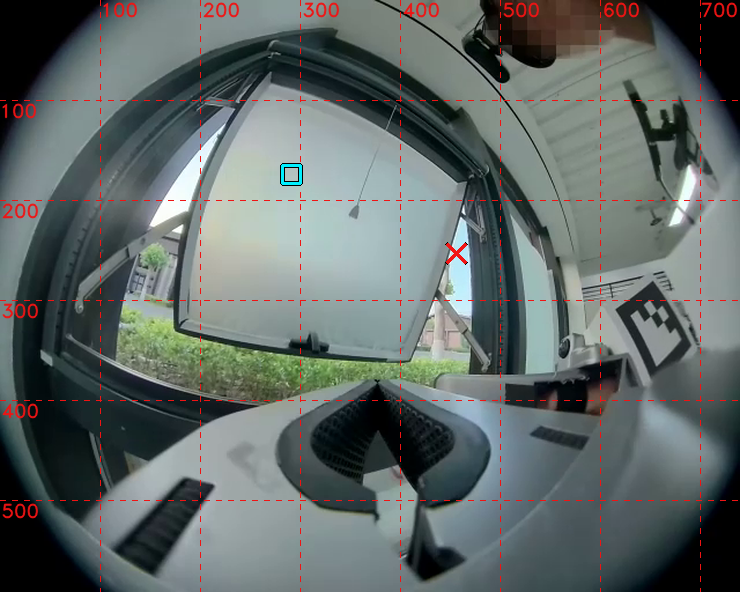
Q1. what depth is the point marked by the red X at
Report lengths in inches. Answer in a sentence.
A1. The z-distance from the camera to the point marked by the red X is 24.5 inches.

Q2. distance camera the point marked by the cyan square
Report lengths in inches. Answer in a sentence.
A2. The depth of the point marked by the cyan square is 15.6 inches.

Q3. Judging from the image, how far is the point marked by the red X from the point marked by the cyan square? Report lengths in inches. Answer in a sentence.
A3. The actual distance between the point marked by the red X and the point marked by the cyan square is close to 23.9 inches.

